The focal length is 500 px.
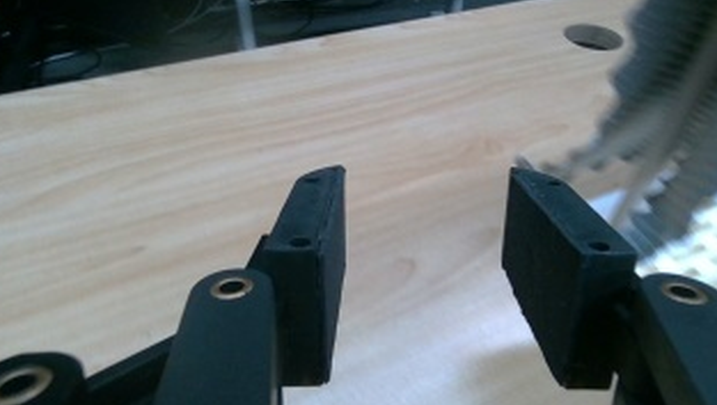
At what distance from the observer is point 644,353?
64 millimetres

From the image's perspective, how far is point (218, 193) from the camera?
10.78 inches

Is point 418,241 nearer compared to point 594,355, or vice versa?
point 594,355

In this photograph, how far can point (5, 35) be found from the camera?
1.415 meters

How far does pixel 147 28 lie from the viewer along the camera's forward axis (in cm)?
136.4

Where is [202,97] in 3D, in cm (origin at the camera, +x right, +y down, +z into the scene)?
(-10.6, -7.2, 34.0)

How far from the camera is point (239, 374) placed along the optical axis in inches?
2.15

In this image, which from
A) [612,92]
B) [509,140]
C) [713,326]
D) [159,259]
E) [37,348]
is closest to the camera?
[713,326]

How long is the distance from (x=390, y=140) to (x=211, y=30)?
1.641 metres

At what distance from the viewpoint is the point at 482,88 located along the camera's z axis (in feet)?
1.151

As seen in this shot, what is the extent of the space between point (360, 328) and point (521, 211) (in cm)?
13.5

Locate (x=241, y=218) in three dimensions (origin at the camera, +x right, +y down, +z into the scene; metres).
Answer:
(-0.060, 0.008, 0.260)

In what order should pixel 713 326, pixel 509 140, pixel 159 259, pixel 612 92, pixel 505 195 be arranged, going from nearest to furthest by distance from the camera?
pixel 713 326
pixel 159 259
pixel 505 195
pixel 509 140
pixel 612 92

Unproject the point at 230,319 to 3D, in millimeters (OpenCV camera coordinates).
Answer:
(-16, 15, 63)

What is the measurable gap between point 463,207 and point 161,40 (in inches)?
52.92

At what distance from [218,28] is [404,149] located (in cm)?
166.7

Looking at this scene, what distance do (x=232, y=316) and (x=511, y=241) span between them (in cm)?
5.9

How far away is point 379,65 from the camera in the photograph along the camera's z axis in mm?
372

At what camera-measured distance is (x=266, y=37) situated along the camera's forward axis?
1720mm

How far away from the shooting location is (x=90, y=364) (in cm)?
20.3

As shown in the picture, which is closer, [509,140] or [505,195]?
[505,195]

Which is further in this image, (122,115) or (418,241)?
(122,115)

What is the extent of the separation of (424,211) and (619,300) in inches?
7.56
